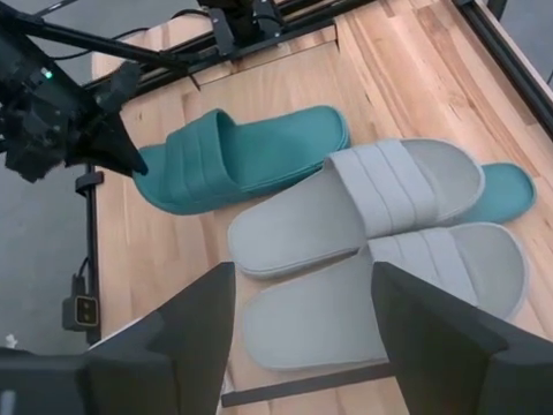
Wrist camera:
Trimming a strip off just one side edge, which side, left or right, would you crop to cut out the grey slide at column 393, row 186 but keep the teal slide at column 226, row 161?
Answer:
right
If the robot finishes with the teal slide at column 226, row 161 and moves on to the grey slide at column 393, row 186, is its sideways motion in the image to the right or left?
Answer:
right
